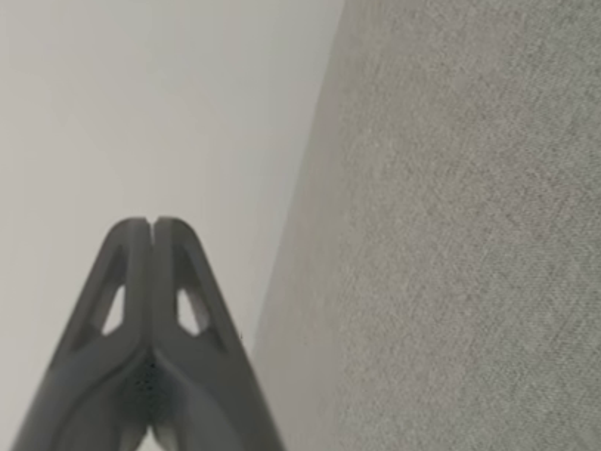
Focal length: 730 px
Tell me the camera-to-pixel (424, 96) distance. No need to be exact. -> roughly 280 millimetres
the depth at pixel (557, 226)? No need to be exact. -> roughly 211 millimetres
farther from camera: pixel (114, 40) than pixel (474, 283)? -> yes
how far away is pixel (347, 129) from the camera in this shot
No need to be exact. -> roughly 360 millimetres
